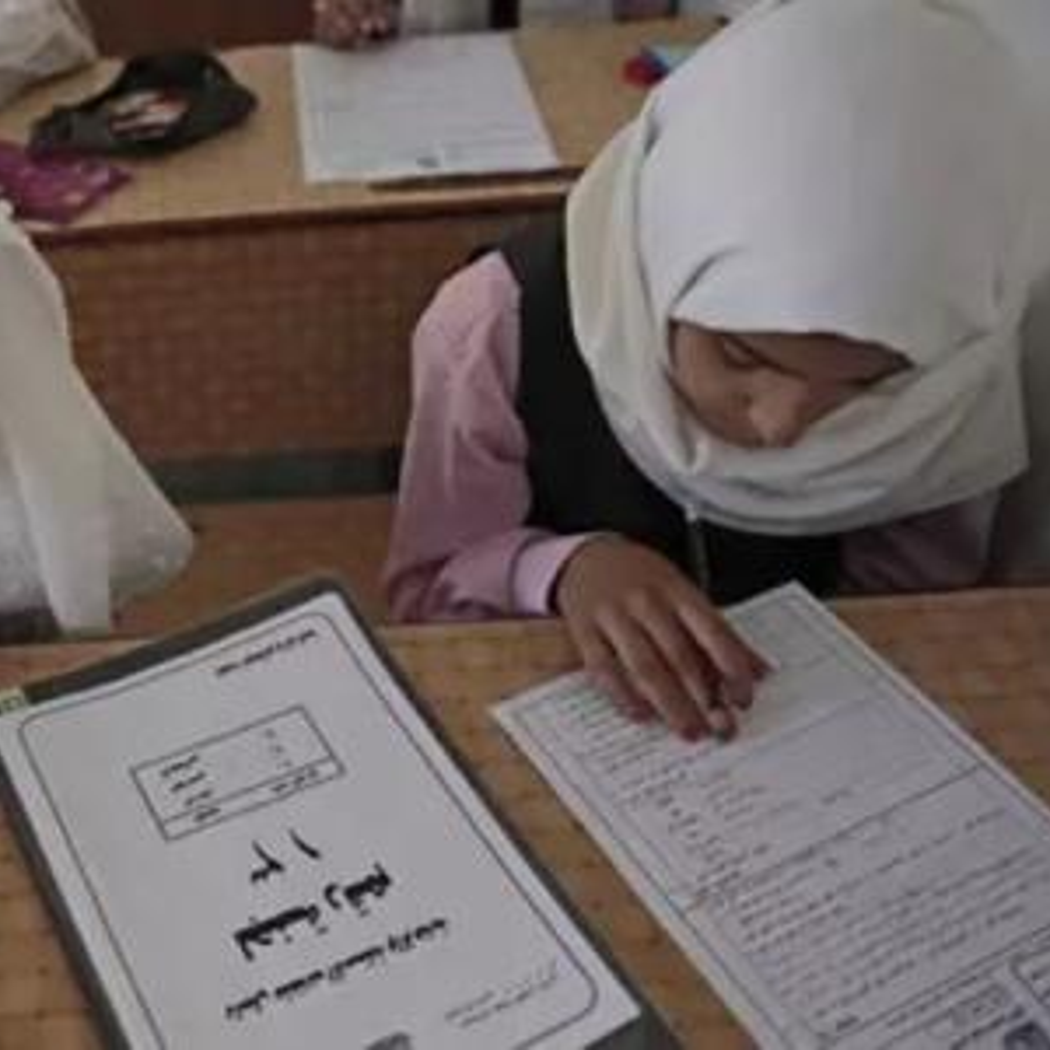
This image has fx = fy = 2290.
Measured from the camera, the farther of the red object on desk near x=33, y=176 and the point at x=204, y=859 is the red object on desk near x=33, y=176.
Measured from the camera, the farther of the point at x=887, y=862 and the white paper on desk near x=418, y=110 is the white paper on desk near x=418, y=110.
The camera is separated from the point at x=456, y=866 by 115.4 cm.
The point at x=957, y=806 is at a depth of 117.5 cm.
